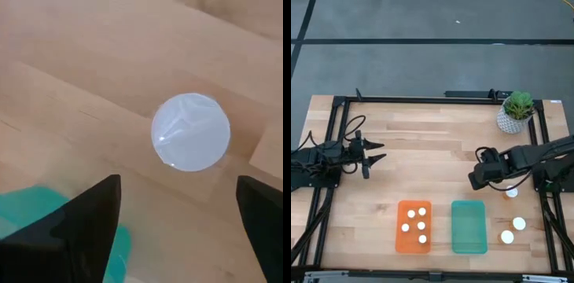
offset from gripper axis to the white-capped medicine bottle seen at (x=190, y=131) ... right by 0.3 inches, then up by 0.3 inches
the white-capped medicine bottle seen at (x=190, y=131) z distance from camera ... 5.8 inches
